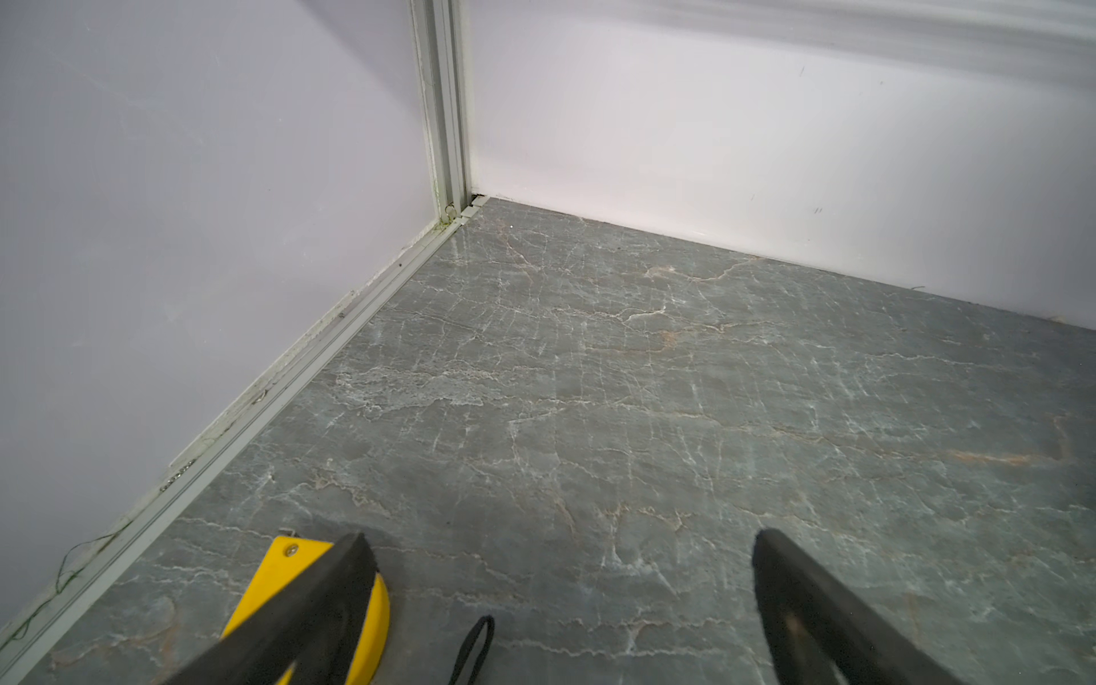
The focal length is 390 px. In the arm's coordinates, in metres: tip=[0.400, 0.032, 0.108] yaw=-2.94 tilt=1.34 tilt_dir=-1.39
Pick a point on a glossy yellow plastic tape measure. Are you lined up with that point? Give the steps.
Glossy yellow plastic tape measure: at (291, 552)
Where the gripper would land, going straight down: (535, 661)
Gap right in the picture ≈ -0.102 m
Gap up in the picture ≈ 0.028 m
Picture right, in the arm's axes = (cos(yaw), sin(yaw)) = (cos(-2.94), sin(-2.94)) = (-0.980, -0.200)
Picture up, in the arm's axes = (-sin(yaw), cos(yaw)) = (0.200, -0.980)
Move = gap right · picture right + gap up · picture up = -0.102 · (-0.980, -0.200) + 0.028 · (0.200, -0.980) = (0.106, -0.007) m
Goal = tip + move = (0.400, 0.032) + (0.106, -0.007) = (0.506, 0.025) m
Distance to move = √(0.106² + (-0.007)²) = 0.106 m
Lined up (within 0.02 m)? 0.106 ≥ 0.02, so no
